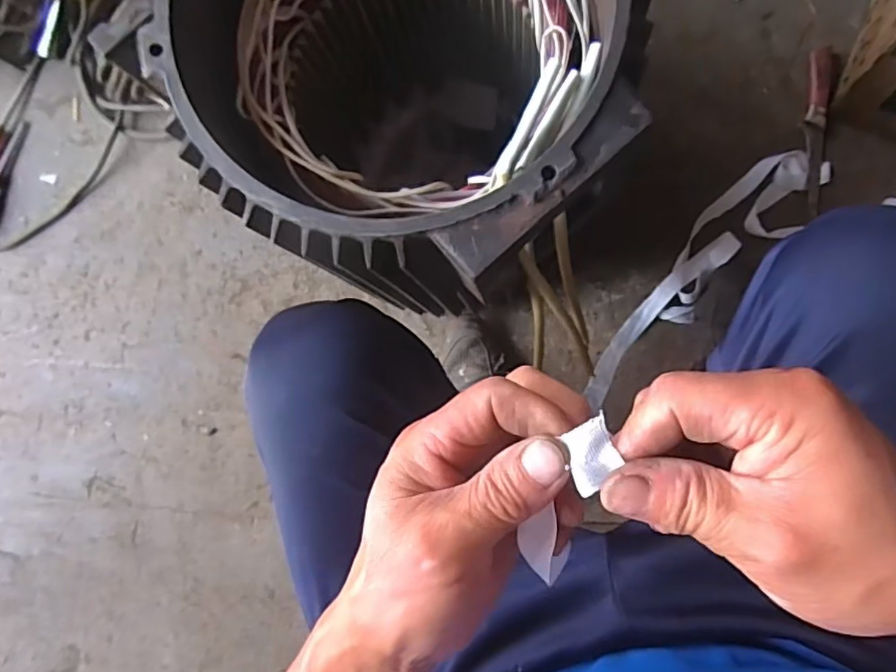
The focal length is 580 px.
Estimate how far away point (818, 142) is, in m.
0.822
